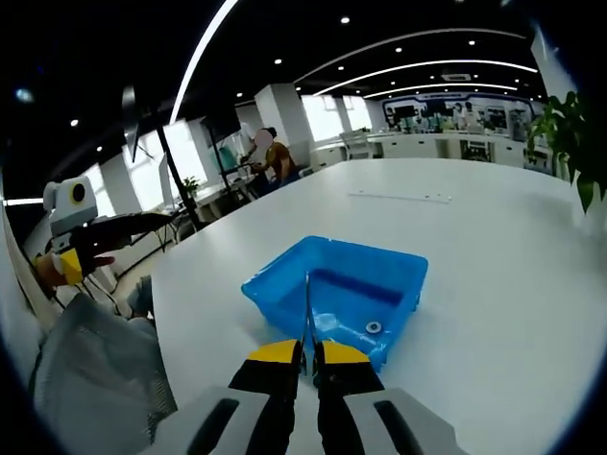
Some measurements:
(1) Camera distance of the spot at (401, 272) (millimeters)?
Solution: About 186 mm.
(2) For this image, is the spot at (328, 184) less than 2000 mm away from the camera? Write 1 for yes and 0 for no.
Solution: 1
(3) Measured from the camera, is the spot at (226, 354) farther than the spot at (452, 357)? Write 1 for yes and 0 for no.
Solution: 1
